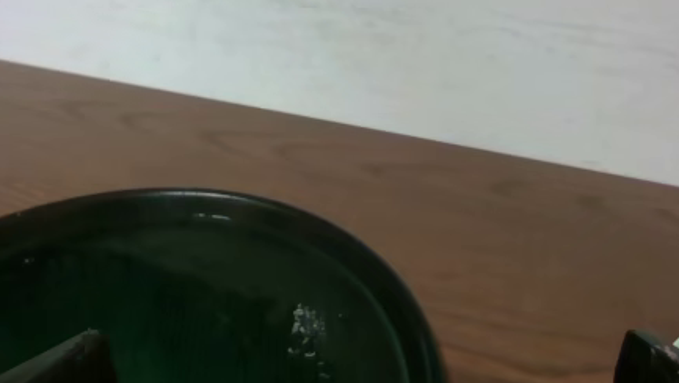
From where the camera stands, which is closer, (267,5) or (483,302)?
(483,302)

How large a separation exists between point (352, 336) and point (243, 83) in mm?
427

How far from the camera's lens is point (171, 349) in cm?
31.1

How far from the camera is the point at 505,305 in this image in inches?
14.53

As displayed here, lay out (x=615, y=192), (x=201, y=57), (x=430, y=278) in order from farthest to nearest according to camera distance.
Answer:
(x=201, y=57)
(x=615, y=192)
(x=430, y=278)

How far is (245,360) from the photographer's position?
30.8 centimetres

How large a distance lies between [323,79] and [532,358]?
413 mm

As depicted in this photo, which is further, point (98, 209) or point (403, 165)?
point (403, 165)

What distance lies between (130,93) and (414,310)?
519 millimetres

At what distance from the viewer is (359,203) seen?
1.580 ft

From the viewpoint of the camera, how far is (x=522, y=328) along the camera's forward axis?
34.9 cm

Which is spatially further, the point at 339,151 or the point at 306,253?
the point at 339,151

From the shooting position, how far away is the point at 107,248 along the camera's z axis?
0.39 metres

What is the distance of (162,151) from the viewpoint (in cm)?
54.7

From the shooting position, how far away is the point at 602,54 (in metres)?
0.52

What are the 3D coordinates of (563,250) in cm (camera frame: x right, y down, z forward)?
(19.4, 5.1, 43.3)

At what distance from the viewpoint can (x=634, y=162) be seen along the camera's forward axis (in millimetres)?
557

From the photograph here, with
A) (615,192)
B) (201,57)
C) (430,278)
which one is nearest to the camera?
(430,278)

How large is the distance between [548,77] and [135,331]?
0.47 metres

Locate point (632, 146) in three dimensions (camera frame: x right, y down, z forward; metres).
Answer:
(0.325, -0.049, 0.549)

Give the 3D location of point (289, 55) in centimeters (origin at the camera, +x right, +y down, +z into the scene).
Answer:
(-6.1, -16.6, 62.4)

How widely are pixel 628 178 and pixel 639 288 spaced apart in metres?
0.21

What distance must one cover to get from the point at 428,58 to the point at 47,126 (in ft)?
1.44
